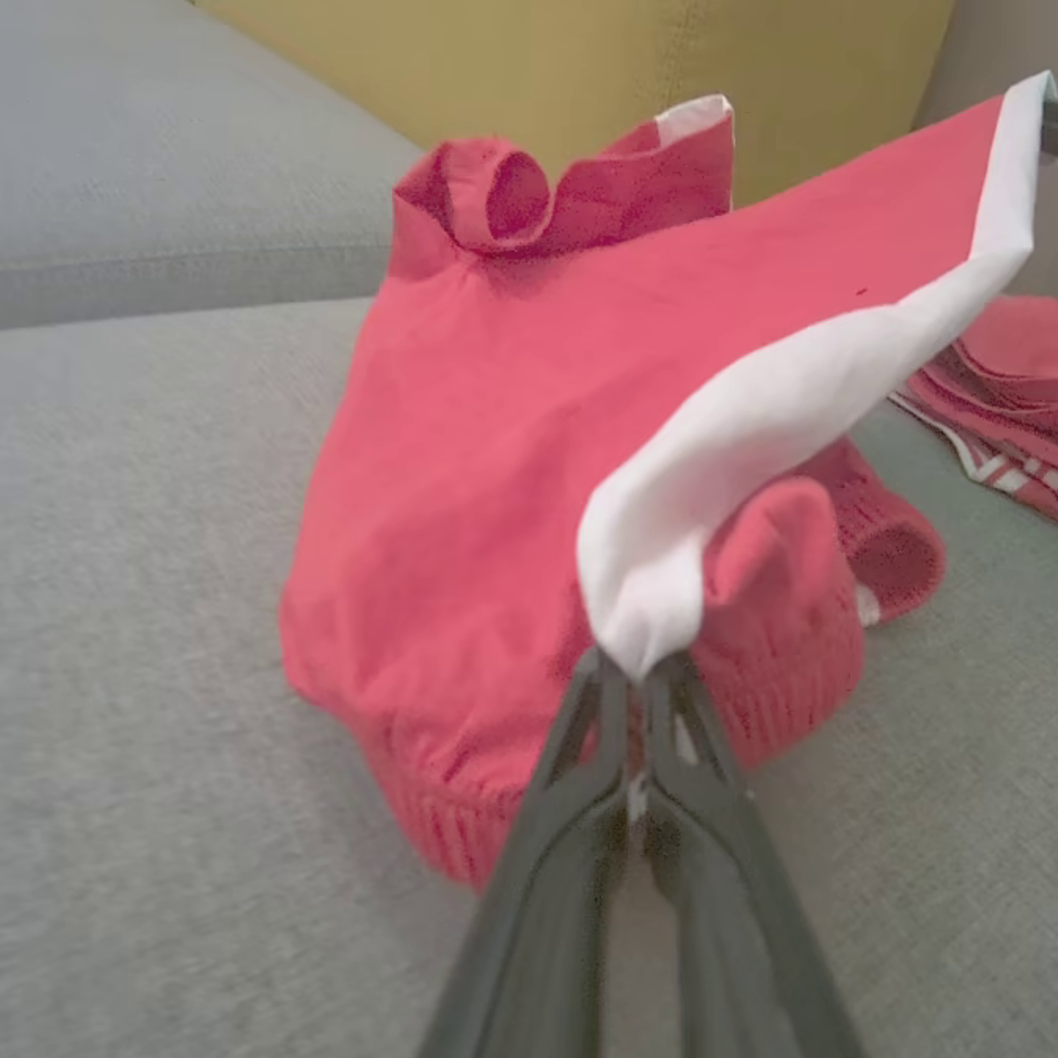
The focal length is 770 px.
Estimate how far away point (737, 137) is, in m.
0.549
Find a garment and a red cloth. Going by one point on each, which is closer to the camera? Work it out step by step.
Garment: at (558, 328), depth ≈ 24.8 cm
Red cloth: at (1054, 380), depth ≈ 29.4 cm
Depths: 24.8 < 29.4
Closer: garment
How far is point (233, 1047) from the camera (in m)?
0.117
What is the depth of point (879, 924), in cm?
15.5
